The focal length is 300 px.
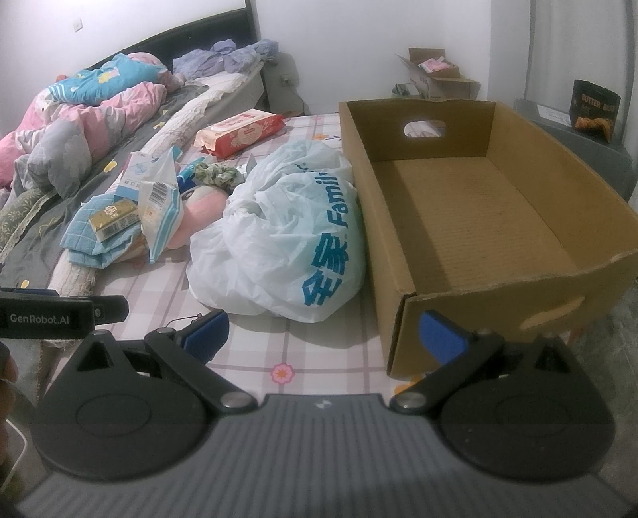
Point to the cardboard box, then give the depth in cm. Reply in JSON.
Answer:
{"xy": [470, 207], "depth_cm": 38.6}

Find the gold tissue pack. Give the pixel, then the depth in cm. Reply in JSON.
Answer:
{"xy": [113, 219], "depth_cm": 33.9}

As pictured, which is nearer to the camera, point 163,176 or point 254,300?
point 254,300

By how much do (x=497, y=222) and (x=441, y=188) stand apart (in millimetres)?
104

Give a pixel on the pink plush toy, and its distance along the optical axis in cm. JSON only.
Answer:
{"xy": [199, 217], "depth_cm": 33.9}

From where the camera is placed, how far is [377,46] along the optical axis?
166.3 cm

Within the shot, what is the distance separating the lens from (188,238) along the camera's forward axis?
32.7 cm

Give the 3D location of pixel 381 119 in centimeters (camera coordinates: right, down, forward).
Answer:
(9.4, -20.3, 44.8)

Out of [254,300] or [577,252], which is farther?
[577,252]

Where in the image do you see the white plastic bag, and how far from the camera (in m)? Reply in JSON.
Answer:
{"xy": [287, 247], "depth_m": 0.231}

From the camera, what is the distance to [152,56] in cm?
132.7

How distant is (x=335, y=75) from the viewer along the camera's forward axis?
1.811m

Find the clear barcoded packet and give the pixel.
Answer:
(159, 207)

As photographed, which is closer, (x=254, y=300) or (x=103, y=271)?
(x=254, y=300)

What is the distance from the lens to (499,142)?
1.427 feet

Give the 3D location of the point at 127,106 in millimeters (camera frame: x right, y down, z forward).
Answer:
(-714, -502, 827)

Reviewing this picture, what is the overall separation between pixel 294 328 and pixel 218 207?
0.177 metres

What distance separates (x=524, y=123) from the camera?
35.2 centimetres

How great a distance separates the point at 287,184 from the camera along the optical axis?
272 millimetres

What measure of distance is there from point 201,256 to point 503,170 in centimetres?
48.7

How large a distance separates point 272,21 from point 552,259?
203.4cm

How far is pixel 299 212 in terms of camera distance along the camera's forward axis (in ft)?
0.808

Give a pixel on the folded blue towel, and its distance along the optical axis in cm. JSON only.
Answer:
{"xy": [89, 243], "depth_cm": 33.5}
